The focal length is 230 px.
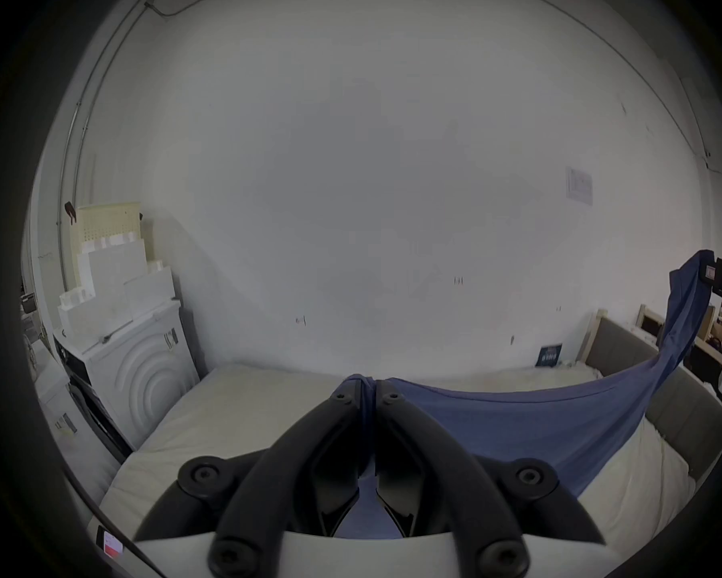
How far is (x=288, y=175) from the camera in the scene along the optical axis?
0.796 meters

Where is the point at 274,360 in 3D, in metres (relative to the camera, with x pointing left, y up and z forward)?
(0.423, -0.350, 1.036)

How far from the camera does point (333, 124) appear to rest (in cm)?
72.7

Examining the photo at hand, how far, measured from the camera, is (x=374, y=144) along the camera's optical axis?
74.4cm

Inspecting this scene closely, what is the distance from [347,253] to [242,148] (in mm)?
657

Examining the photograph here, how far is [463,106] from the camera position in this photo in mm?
661

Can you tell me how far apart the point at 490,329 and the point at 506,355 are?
7.90 inches

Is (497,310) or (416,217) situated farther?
(497,310)

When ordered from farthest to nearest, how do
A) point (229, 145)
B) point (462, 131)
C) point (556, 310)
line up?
1. point (556, 310)
2. point (229, 145)
3. point (462, 131)

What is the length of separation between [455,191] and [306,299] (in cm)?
73.9

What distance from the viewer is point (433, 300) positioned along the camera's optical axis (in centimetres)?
90.1

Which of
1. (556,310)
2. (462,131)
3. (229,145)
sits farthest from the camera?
(556,310)

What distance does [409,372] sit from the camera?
1.001 m

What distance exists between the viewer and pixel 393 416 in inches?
3.01

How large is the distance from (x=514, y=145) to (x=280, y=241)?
3.523ft

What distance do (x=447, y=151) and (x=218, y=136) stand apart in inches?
39.40

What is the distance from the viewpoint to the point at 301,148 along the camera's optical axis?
2.500 ft

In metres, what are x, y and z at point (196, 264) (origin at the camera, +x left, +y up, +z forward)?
(0.813, 0.114, 0.933)

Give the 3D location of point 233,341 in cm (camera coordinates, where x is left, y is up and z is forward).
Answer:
(65.2, -26.9, 103.0)

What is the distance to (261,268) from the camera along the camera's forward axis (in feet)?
2.992

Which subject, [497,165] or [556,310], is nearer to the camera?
[497,165]

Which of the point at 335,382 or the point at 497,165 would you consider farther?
the point at 335,382

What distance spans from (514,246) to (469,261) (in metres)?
0.228
